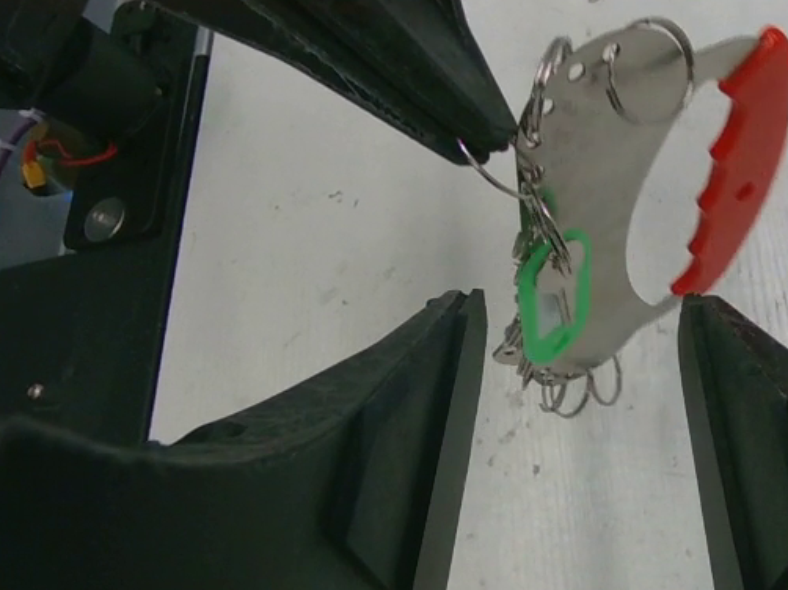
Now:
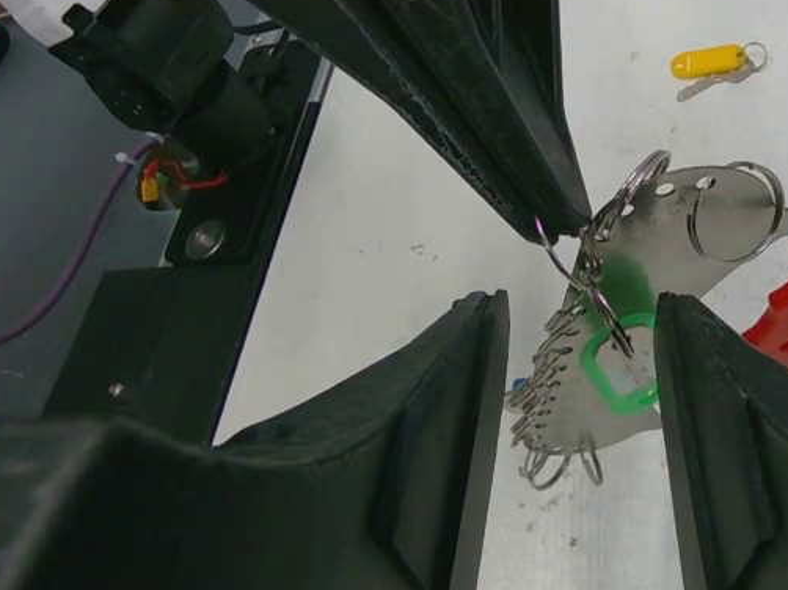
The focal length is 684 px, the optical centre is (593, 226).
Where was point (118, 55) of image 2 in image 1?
out of view
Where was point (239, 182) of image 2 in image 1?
[132, 153]
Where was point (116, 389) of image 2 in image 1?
[36, 391]
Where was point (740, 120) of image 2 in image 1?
[656, 13]
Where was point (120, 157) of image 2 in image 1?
out of view
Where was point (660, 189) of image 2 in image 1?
moved
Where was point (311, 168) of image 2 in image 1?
[209, 127]
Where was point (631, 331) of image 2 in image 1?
moved
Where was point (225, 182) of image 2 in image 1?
[116, 155]
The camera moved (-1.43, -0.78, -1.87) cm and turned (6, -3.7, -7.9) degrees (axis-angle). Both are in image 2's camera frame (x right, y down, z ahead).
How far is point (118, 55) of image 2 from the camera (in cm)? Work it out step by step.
In image 1: out of view, so can't triangulate
Depth by eye ~ 37.5 cm
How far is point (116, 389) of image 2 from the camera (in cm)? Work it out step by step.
In image 1: (36, 391)
Lens distortion: too large to triangulate
Depth by eye ~ 42.3 cm
